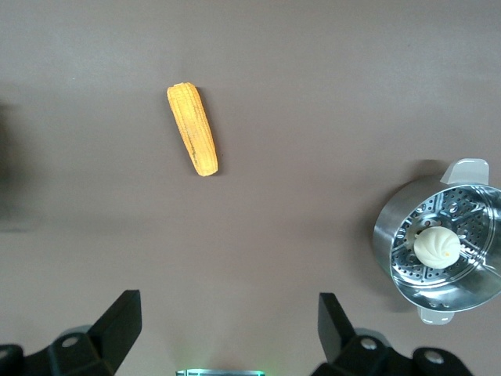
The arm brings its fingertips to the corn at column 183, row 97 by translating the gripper nine centimetres to the left, seventeen centimetres up and thirty-three centimetres forward.
